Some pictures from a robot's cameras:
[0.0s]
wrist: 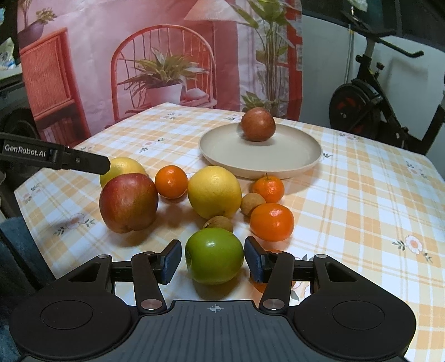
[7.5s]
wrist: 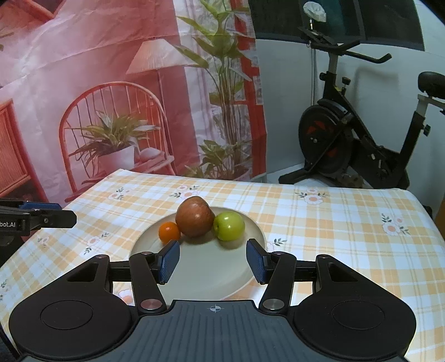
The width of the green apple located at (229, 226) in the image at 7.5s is 1.8 inches.
